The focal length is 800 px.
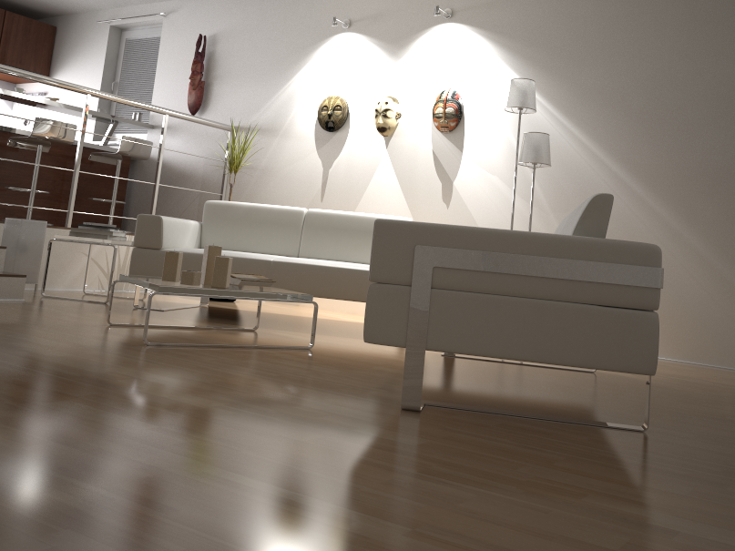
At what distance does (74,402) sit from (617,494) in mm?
1390

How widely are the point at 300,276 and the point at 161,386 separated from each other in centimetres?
224

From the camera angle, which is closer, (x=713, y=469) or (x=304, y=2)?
(x=713, y=469)

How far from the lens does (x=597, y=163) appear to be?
5.24m

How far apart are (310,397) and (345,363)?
2.80 ft

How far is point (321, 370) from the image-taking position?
3215 mm

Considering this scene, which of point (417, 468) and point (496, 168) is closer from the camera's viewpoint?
point (417, 468)

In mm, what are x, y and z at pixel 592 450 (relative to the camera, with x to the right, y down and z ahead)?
(603, 461, 2224)

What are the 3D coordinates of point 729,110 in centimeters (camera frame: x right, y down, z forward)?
(224, -100, 476)

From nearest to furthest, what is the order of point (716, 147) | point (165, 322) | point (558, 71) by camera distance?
point (165, 322)
point (716, 147)
point (558, 71)

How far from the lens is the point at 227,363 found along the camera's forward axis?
3154mm

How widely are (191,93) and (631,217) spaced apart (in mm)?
4280

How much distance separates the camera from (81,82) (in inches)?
334

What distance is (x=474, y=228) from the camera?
8.24 feet

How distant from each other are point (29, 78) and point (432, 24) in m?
2.97

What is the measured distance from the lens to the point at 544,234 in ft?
8.12

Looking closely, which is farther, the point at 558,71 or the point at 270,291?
the point at 558,71

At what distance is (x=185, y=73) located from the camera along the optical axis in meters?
7.57

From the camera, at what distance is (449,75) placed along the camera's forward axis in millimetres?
5899

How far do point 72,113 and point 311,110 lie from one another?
2.29 metres

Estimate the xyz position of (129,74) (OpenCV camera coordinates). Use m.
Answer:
(-2.51, -2.11, 8.26)

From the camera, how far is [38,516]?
136 cm

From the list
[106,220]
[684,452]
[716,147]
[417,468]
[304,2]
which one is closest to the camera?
[417,468]
